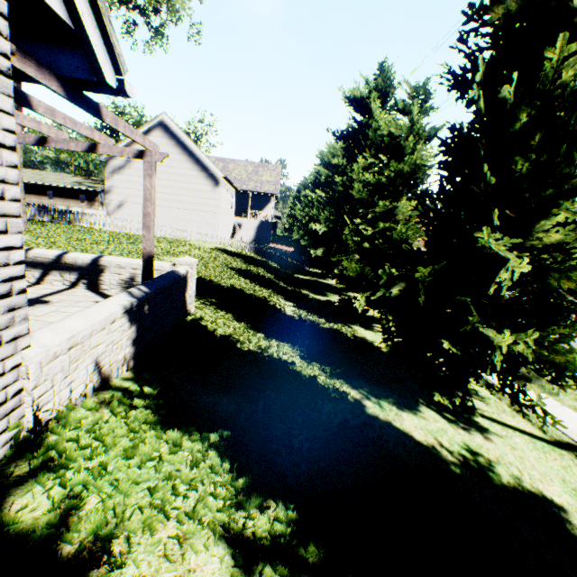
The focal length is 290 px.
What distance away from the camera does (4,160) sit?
6.61ft

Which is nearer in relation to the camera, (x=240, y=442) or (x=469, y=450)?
(x=240, y=442)

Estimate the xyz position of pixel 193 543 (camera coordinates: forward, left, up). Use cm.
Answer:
(205, 67, -181)

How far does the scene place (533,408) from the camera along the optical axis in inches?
206

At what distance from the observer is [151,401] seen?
3.04 m

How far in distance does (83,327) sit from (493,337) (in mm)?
5983

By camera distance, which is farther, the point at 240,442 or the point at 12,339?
the point at 240,442

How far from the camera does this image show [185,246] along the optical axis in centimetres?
2072

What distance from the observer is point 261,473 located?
3.09m

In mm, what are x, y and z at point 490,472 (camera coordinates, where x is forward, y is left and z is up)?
(4543, -3187, -2903)

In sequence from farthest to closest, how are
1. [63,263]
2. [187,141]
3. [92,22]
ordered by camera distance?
1. [187,141]
2. [63,263]
3. [92,22]

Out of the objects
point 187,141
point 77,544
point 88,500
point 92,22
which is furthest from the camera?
point 187,141

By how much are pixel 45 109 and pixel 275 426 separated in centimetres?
510

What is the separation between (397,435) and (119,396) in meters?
4.18

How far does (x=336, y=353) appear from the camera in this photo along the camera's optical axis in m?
7.84

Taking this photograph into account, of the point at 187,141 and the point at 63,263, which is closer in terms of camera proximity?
the point at 63,263

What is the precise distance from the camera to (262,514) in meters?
2.48

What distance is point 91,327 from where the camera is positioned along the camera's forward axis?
3111 mm

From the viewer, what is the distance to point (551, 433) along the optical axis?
19.4 feet

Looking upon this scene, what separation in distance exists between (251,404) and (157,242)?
1825 centimetres

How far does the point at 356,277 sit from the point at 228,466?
29.9 feet

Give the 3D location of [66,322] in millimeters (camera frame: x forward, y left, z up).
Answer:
(2910, 2242, -341)

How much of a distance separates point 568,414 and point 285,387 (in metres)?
6.77
